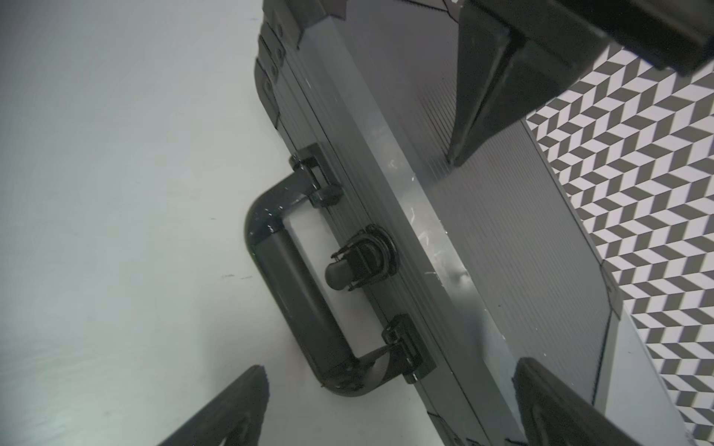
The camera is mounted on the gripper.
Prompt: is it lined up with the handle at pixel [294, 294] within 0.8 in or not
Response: No

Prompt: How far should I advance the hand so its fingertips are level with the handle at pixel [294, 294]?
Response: 2.3 in

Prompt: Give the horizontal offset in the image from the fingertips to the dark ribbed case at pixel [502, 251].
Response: Right 3.4 in

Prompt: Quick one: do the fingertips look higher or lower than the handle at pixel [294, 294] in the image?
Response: Lower

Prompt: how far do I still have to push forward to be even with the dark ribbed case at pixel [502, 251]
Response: 3.2 in

